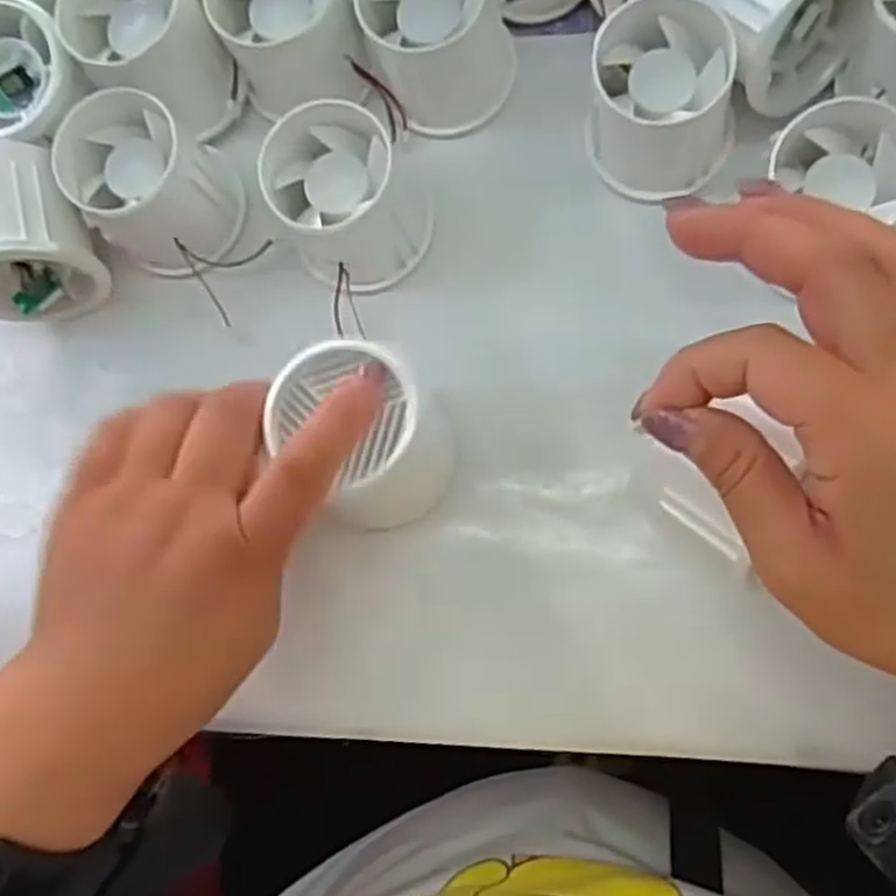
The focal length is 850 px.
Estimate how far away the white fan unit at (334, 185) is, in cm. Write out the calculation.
Edges: (290, 110), (398, 283)
True size ≈ 8.0 cm
Size in pixels = √((398 − 290)² + (283 − 110)²) = 204 px
Distance = focal length × true size / size in pixels = 850 × 8.0 / 204 = 33.3 cm
